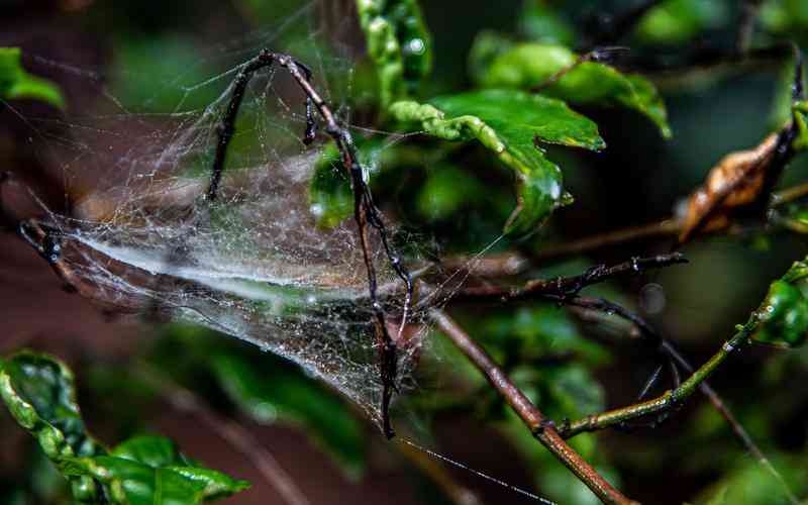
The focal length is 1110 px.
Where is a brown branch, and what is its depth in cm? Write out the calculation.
Location: (571, 283)
Edge pixels: (460, 297), (684, 259)
Size in the image = sqrt((684 - 460)**2 + (297 - 259)**2) = 227 px
Actual size ~ 6.6 cm
Distance from the camera = focal length * actual size / size in the image = 1110 * 6.6 / 227 = 32.3 cm
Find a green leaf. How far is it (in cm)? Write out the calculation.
Location: (509, 140)
Edge pixels: (396, 102), (570, 199)
Size in the image = sqrt((570 - 396)**2 + (199 - 102)**2) = 199 px
Actual size ~ 5.7 cm
Distance from the camera = focal length * actual size / size in the image = 1110 * 5.7 / 199 = 31.8 cm
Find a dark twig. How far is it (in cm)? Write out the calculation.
Location: (361, 201)
Edge pixels: (261, 53), (394, 434)
Size in the image = sqrt((394 - 261)**2 + (434 - 53)**2) = 404 px
Actual size ~ 11.3 cm
Distance from the camera = focal length * actual size / size in the image = 1110 * 11.3 / 404 = 31.0 cm
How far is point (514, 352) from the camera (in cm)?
41.9
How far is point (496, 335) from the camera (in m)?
0.42
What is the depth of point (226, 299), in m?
0.38
